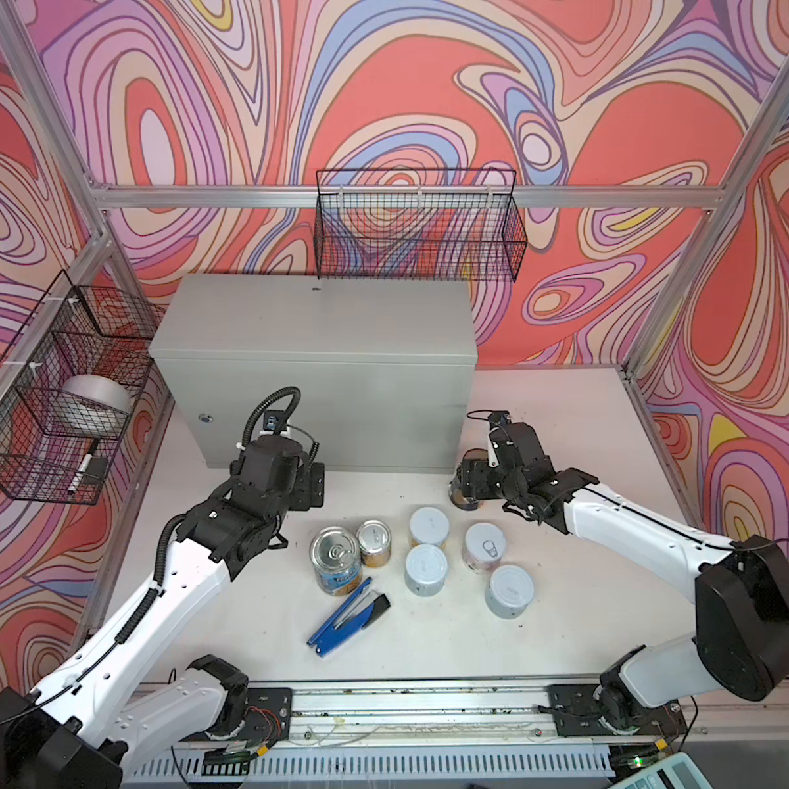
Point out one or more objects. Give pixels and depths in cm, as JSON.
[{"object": "white tape roll", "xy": [86, 402], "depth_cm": 70.4}, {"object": "aluminium front rail", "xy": [350, 736], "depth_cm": 73.4}]
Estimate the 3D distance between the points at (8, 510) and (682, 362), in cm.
131.7
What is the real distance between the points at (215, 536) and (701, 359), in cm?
103.1
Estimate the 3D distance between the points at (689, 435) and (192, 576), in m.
1.049
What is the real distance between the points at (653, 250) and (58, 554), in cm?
131.4
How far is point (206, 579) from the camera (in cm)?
48.6
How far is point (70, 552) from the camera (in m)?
0.864
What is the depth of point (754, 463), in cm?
86.5
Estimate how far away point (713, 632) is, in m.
0.455
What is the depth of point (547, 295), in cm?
114.1
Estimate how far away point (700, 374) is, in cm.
102.2
